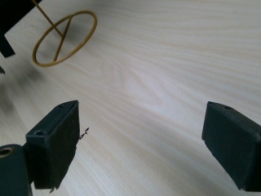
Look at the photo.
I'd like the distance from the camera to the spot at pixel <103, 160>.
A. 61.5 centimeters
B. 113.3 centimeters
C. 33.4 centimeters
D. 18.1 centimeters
D
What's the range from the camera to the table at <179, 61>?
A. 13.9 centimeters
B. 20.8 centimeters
B
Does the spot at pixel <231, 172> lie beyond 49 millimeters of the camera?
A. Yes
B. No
A
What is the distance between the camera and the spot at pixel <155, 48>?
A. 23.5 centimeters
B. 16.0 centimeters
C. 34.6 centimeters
A
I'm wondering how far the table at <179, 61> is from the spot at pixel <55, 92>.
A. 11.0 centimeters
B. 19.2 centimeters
B
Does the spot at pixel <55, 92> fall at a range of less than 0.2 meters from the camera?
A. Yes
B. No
B
